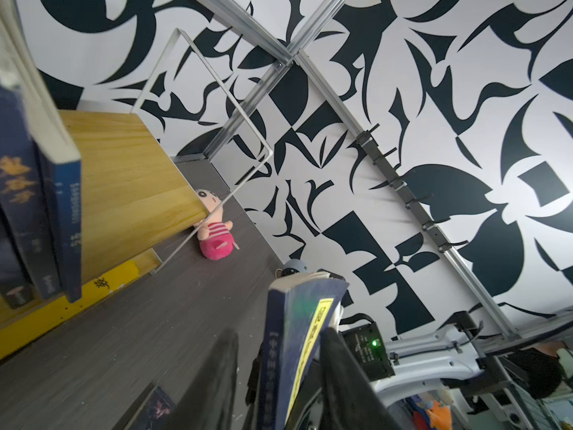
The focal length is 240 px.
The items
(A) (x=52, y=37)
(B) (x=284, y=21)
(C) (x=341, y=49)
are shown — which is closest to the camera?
(A) (x=52, y=37)

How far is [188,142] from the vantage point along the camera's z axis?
751mm

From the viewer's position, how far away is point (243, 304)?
0.623m

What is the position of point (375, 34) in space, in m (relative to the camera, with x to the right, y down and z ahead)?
(0.242, -0.460, 0.648)

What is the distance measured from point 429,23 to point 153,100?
699 millimetres

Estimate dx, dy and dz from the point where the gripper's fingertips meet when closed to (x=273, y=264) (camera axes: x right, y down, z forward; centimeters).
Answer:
(-3.9, 10.8, 72.0)

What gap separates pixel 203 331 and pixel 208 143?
1.959 ft

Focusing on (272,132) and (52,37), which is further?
(272,132)

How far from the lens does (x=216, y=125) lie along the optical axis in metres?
0.789

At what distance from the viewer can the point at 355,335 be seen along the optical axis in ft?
1.021

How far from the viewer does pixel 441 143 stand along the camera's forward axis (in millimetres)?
670

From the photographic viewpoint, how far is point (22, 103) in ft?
0.218

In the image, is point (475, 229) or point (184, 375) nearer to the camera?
point (184, 375)

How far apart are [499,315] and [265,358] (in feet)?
2.995

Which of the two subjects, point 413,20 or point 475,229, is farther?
point 475,229

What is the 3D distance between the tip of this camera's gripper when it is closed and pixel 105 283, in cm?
37.9

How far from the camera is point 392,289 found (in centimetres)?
82.7

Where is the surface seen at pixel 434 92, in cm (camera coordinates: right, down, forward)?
(39.2, -30.5, 64.4)

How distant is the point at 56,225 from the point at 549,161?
91.6 centimetres

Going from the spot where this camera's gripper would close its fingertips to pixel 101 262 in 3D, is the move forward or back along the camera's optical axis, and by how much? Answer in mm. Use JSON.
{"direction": "forward", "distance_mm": 141}

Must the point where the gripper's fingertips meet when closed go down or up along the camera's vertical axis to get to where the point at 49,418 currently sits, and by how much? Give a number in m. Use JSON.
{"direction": "down", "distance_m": 0.188}

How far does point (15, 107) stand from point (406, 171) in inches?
30.87

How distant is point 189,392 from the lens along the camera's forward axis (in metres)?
0.063

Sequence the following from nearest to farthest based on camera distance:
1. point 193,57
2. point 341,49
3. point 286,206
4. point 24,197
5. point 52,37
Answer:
point 24,197, point 52,37, point 193,57, point 341,49, point 286,206

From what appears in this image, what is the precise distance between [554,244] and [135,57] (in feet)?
3.437

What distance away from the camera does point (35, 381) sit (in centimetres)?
30.0

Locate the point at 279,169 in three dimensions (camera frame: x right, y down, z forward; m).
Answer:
(-0.026, -0.152, 0.839)
